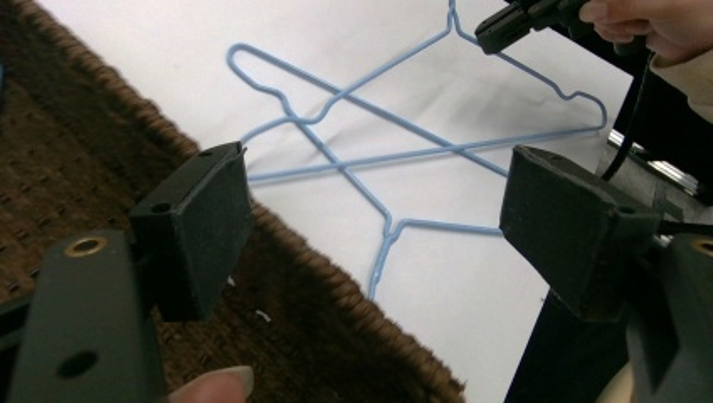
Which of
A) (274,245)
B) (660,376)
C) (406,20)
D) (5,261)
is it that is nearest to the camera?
(660,376)

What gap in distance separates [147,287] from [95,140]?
0.196 meters

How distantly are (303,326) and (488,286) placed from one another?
16.1 cm

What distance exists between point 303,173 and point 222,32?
17.2cm

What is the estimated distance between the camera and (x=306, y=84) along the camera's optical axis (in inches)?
13.02

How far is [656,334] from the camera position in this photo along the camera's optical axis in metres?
0.066

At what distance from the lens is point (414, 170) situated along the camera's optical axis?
31.0 centimetres

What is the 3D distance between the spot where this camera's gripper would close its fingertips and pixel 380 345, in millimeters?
50

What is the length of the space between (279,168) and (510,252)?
19.2 centimetres

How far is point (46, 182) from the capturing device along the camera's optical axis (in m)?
0.224

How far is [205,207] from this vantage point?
3.22 inches

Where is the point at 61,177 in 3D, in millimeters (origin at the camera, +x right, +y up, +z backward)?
(-187, 16, -229)

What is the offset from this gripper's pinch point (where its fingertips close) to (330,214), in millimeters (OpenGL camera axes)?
(-24, -14, -159)

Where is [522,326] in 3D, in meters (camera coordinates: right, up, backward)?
(0.117, -0.089, -0.257)

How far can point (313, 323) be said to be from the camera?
149 mm

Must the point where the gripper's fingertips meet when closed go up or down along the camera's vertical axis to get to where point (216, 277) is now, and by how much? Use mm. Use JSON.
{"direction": "down", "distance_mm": 23}

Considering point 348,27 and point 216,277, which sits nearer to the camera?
point 216,277

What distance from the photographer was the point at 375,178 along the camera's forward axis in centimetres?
29.4

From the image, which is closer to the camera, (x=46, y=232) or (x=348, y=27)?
(x=46, y=232)

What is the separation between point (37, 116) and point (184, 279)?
0.848 ft

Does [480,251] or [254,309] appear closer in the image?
[254,309]

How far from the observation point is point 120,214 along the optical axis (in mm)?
226

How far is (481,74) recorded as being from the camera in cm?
41.0

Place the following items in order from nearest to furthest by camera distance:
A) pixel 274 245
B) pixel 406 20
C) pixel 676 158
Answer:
pixel 274 245, pixel 406 20, pixel 676 158

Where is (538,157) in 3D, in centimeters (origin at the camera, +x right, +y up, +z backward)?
(4.9, 1.2, -9.8)

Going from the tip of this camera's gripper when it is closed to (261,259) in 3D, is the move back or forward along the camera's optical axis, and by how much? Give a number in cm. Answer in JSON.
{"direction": "forward", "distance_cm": 3.6}

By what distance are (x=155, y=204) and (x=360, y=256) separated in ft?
0.624
